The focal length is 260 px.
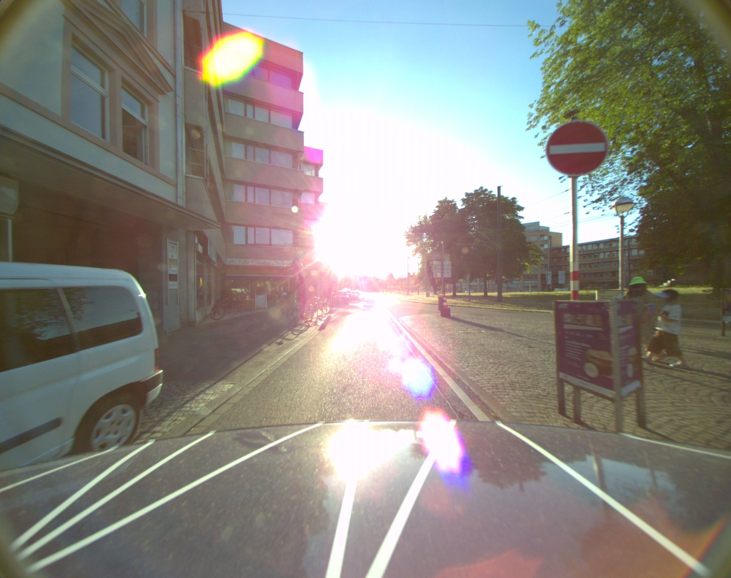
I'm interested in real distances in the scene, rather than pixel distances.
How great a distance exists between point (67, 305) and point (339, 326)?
33.0 ft

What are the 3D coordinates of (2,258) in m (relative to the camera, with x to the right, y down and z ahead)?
(-6.60, -0.61, 4.65)

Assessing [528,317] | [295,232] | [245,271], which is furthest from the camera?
[295,232]

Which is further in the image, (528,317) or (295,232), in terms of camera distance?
(295,232)

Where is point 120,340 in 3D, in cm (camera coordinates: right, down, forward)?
(-239, 47, 250)

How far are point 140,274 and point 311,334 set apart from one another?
578 centimetres

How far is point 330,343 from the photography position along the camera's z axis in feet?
26.3

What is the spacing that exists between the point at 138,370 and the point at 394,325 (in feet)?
31.4

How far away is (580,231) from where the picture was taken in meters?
2.58

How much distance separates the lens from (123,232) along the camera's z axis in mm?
8482

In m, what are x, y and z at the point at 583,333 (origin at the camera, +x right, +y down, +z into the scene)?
(2.10, 0.40, 2.49)

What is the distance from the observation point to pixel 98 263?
27.9 feet

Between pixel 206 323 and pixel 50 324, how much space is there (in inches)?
419

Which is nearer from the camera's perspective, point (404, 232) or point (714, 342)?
point (714, 342)

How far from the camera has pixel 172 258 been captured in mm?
8673

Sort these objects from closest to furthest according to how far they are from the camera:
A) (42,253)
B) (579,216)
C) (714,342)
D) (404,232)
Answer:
(579,216), (714,342), (42,253), (404,232)

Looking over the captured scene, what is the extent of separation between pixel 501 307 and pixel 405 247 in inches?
1315

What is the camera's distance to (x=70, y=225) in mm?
7848

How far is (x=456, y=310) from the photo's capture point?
60.4 ft

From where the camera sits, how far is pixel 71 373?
2.05 meters

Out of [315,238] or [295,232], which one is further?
[315,238]

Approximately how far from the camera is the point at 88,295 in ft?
7.57

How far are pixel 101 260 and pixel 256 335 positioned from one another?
5524 mm
